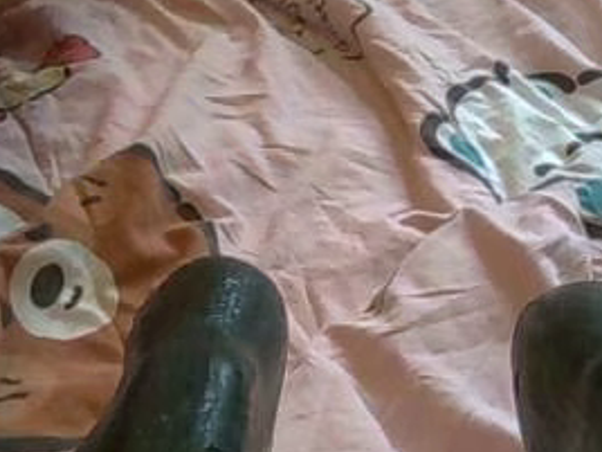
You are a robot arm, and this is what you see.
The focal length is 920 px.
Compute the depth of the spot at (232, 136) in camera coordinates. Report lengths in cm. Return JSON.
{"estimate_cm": 55.1}

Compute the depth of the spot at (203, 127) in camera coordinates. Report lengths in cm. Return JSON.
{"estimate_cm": 55.2}

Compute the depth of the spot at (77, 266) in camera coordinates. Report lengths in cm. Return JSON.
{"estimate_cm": 45.6}

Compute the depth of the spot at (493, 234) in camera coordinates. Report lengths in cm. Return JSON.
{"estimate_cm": 43.1}

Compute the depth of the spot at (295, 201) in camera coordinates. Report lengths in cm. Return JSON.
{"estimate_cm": 51.0}

